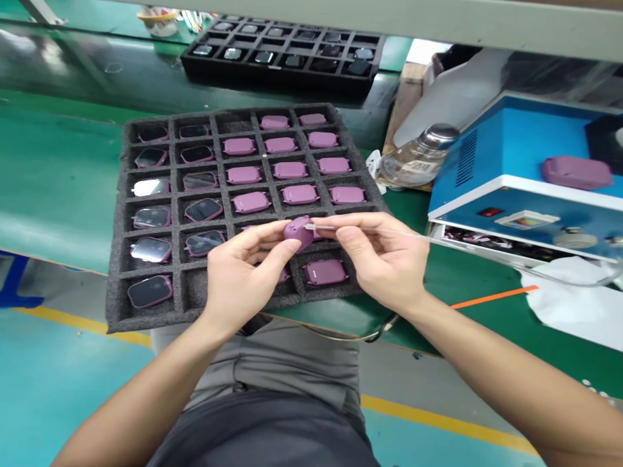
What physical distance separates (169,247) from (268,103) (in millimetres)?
479

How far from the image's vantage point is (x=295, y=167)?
0.333 m

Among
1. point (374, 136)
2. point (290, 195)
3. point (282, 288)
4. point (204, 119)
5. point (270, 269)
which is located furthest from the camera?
point (374, 136)

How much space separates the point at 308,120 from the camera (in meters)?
0.383

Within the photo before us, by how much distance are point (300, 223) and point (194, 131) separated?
0.300 metres

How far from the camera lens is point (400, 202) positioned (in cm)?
37.2

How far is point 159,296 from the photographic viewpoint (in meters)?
0.224

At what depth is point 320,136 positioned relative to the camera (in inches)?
14.44

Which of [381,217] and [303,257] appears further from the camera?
[303,257]

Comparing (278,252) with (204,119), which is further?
(204,119)

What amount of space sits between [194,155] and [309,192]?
0.197 metres

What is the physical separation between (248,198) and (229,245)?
0.135 m

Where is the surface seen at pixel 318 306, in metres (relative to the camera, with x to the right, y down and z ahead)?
(0.009, 0.129, 0.294)

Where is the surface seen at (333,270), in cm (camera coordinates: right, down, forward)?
(2.6, 5.9, 27.0)

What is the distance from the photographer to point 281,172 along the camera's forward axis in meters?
0.325

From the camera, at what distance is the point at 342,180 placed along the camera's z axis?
351 millimetres

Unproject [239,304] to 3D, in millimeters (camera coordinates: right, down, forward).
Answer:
(-61, 80, 176)

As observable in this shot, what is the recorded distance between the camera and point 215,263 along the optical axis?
0.182 m

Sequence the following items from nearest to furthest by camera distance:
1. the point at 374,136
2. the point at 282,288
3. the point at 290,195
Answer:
the point at 282,288 < the point at 290,195 < the point at 374,136

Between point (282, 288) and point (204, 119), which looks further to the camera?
point (204, 119)

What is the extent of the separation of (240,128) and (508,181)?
38.2 cm

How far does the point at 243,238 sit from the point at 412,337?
0.884ft

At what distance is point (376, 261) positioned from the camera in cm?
19.8
